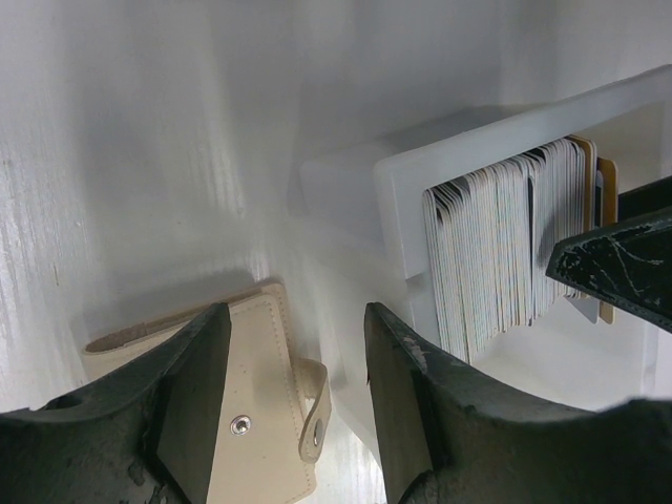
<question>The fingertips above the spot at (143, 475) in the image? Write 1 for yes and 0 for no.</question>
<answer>1</answer>
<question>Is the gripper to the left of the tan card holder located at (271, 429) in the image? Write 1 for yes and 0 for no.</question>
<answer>0</answer>
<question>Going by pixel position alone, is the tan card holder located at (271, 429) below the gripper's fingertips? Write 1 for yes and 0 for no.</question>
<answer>1</answer>
